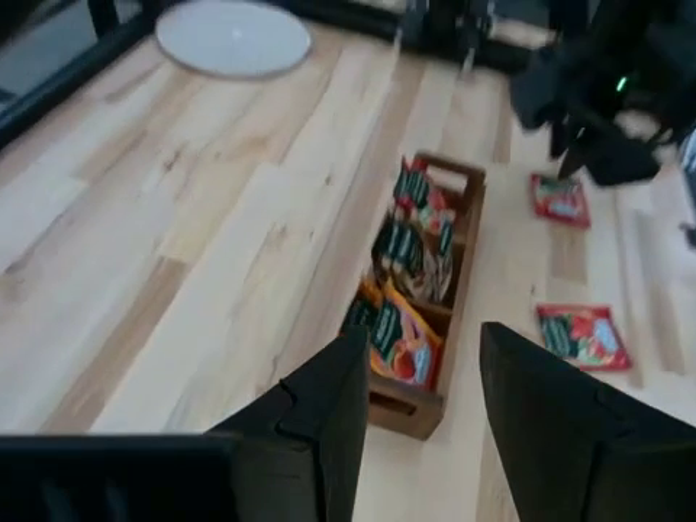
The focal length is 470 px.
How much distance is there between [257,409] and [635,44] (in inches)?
16.23

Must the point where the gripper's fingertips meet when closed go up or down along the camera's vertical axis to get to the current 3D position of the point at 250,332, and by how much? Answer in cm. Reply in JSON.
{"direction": "down", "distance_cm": 3.7}

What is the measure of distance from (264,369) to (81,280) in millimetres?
166

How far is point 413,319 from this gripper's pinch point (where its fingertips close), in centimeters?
23.5

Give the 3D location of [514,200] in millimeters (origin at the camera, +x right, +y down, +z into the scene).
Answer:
(184, -67, 509)

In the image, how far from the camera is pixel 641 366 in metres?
0.390

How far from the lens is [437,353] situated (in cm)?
34.4

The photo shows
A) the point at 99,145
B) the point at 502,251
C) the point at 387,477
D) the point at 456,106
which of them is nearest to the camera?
the point at 387,477

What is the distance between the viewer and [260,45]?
2.086 ft

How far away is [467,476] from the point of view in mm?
321

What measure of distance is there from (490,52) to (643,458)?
730mm

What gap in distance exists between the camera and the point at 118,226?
1.407 ft

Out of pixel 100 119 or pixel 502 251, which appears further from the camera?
pixel 100 119

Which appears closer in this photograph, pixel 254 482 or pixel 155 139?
pixel 254 482

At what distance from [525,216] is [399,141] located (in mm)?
171

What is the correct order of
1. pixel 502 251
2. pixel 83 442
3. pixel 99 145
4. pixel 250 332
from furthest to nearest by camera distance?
pixel 99 145, pixel 502 251, pixel 250 332, pixel 83 442

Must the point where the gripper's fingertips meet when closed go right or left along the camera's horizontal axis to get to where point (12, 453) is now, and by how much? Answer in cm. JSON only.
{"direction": "left", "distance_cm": 4.4}

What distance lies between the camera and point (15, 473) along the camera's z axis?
0.121ft

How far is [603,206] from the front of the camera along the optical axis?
1.701 ft

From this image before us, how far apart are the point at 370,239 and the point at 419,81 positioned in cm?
30.3

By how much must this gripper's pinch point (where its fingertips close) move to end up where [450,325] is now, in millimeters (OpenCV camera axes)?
(56, 27, 232)

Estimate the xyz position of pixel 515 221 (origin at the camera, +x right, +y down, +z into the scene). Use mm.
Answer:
(179, -42, 489)

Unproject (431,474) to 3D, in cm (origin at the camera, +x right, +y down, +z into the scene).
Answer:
(5.8, 14.9, 32.0)

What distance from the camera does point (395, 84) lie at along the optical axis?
629 millimetres

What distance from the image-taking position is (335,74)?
62.7cm

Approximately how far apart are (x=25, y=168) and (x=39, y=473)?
51.5 cm

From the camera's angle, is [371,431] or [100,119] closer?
[371,431]
